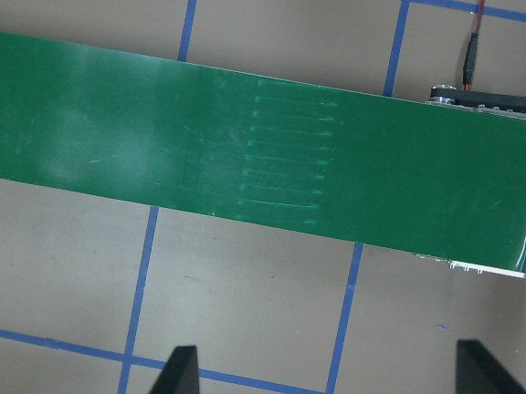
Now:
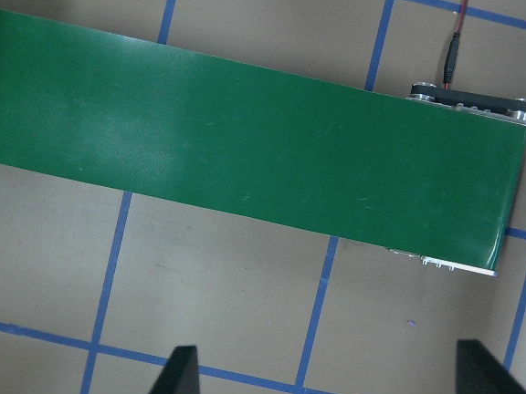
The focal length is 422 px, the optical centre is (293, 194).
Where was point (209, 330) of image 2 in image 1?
[238, 339]
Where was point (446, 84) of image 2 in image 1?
[466, 85]
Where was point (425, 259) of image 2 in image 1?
[452, 263]
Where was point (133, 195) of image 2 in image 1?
[160, 209]
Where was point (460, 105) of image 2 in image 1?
[482, 106]
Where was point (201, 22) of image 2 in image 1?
[219, 37]
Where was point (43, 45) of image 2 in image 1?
[70, 68]
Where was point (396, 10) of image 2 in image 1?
[412, 14]
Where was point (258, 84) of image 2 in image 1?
[278, 95]
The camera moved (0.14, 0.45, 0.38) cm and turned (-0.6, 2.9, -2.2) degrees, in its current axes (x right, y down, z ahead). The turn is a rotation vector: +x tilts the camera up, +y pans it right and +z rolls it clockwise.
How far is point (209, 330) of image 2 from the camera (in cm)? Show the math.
Same point in image 1: (238, 339)
Lens distortion: small
Without the rotation = (238, 339) rotated by (0.6, -2.9, 2.2) degrees = (211, 333)
Parallax in y = 333 - 330 = 3 px, too small to triangulate
Depth ≈ 49.7 cm
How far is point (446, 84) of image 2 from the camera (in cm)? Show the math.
Same point in image 1: (466, 85)
Lens distortion: small
Without the rotation = (466, 85) rotated by (0.6, -2.9, 2.2) degrees = (446, 89)
Parallax in y = 89 - 84 = 5 px, too small to triangulate
Depth ≈ 48.8 cm
